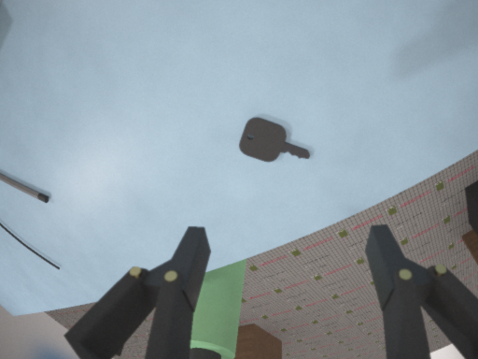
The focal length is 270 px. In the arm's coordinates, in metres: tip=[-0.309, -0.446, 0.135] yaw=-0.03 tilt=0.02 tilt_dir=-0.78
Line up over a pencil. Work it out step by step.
Pencil: at (18, 185)
Going straight down, the gripper lands at: (285, 154)
Error right in the picture ≈ -0.291 m
Error up in the picture ≈ -0.030 m
Picture right, in the arm's axes = (cos(yaw), sin(yaw)) = (cos(-0.03), sin(-0.03)) = (1.000, -0.030)
Picture up, in the arm's axes = (-sin(yaw), cos(yaw)) = (0.030, 1.000)
Move = error right × picture right + error up × picture up = -0.291 × (1.000, -0.030) + (-0.030) × (0.030, 1.000) = (-0.292, -0.021) m
Target = tip + move = (-0.309, -0.446) + (-0.292, -0.021) = (-0.601, -0.467) m
Length of the move = √((-0.292)² + (-0.021)²) = 0.293 m
Lined up already (within 0.02 m)? 0.293 ≥ 0.02, so no
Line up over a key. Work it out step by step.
Key: at (267, 141)
Going straight down, the gripper lands at: (285, 154)
Error right in the picture ≈ -0.011 m
Error up in the picture ≈ 0.011 m
Picture right, in the arm's axes = (cos(yaw), sin(yaw)) = (cos(-0.03), sin(-0.03)) = (1.000, -0.030)
Picture up, in the arm's axes = (-sin(yaw), cos(yaw)) = (0.030, 1.000)
Move = error right × picture right + error up × picture up = -0.011 × (1.000, -0.030) + 0.011 × (0.030, 1.000) = (-0.011, 0.011) m
Target = tip + move = (-0.309, -0.446) + (-0.011, 0.011) = (-0.320, -0.435) m
Length of the move = √((-0.011)² + 0.011²) = 0.016 m
Lined up already (within 0.02 m)? 0.016 < 0.02, so yes
